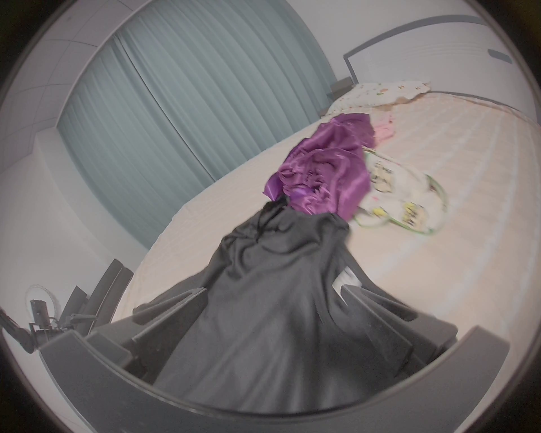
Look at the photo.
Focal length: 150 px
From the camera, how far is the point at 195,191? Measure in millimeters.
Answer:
Around 1550 millimeters.
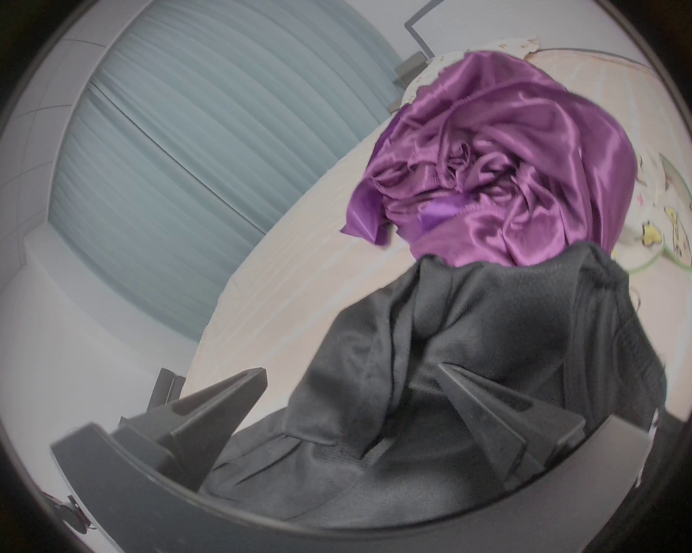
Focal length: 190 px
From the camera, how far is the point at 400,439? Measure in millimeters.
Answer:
Around 78 millimeters.
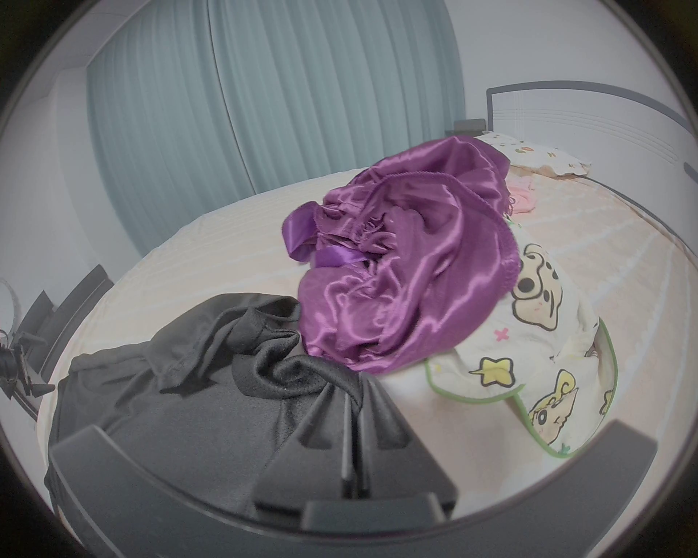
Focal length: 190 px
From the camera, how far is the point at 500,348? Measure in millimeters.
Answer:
Around 73 millimeters.
